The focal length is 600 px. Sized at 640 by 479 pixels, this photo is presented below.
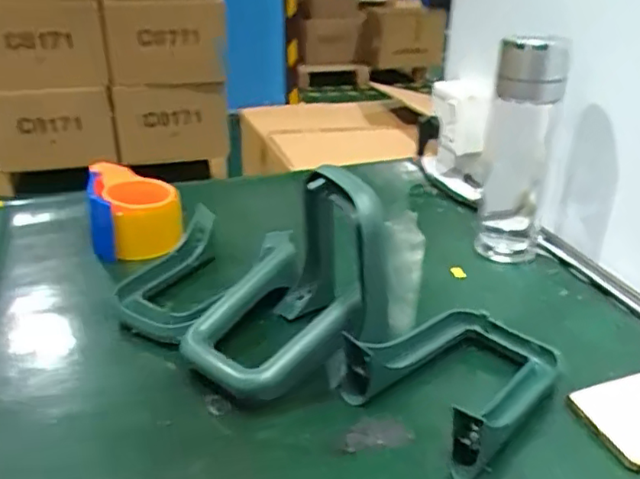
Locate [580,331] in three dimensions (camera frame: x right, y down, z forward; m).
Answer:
(0.241, 0.085, 0.552)

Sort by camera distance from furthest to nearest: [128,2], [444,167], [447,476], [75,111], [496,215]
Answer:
[75,111] → [128,2] → [444,167] → [496,215] → [447,476]

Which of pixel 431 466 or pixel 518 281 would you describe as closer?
pixel 431 466

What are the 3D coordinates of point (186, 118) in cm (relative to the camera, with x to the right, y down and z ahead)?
(-54.0, -49.0, 241.1)

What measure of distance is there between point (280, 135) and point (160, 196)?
1.414ft

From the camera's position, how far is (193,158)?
2.685 metres

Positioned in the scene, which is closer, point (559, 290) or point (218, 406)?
point (218, 406)

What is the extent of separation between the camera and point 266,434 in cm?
45.7

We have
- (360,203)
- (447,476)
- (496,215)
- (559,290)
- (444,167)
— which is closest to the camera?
(447,476)

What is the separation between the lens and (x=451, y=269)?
2.147 feet

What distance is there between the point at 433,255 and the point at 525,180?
0.133m

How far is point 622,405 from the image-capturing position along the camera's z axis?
453 mm

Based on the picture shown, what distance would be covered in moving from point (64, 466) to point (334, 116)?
96.2 centimetres

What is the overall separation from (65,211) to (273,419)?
0.446m

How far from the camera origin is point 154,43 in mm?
2447

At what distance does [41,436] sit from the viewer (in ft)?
1.515

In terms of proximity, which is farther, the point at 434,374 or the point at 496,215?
the point at 496,215

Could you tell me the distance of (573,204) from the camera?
699 mm

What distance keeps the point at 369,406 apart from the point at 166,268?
0.878ft

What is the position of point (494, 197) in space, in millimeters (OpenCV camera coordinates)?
(203, -49, 693)

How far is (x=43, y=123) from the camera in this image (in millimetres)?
2221

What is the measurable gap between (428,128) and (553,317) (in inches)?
14.89

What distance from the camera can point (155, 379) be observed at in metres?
0.516
